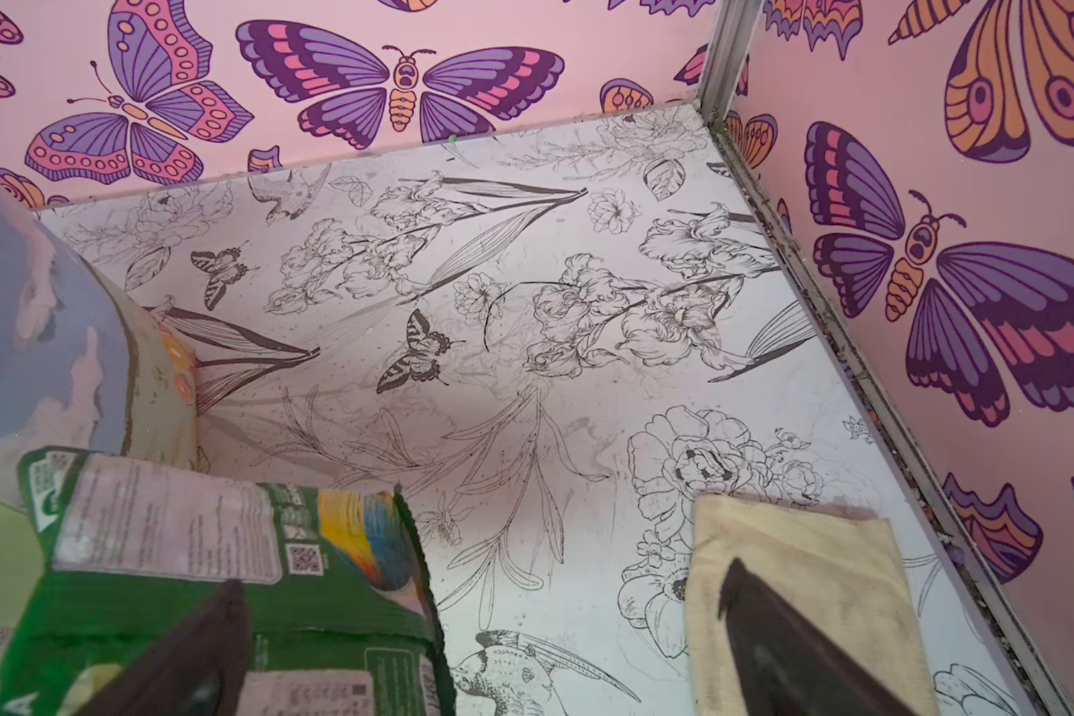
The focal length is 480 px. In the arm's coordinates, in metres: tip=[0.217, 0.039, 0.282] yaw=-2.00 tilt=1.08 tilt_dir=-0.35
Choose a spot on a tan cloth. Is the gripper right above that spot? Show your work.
Tan cloth: pixel (827, 560)
Going straight down, the gripper lands at: (544, 671)
Error right in the image ≈ 0.191 m
Error up in the image ≈ 0.058 m
Image right, in the arm's axes = (cos(yaw), sin(yaw)) = (cos(-2.00), sin(-2.00)) = (-0.416, -0.909)
Image up, in the arm's axes = (-sin(yaw), cos(yaw)) = (0.909, -0.416)
Move = error right · image right + error up · image up = 0.191 · (-0.416, -0.909) + 0.058 · (0.909, -0.416) = (-0.027, -0.198) m
New position = tip + move = (0.217, 0.039) + (-0.027, -0.198) = (0.190, -0.159) m
Distance to move = √((-0.027)² + (-0.198)²) = 0.200 m
Lined up (within 0.02 m)? 0.200 ≥ 0.02, so no
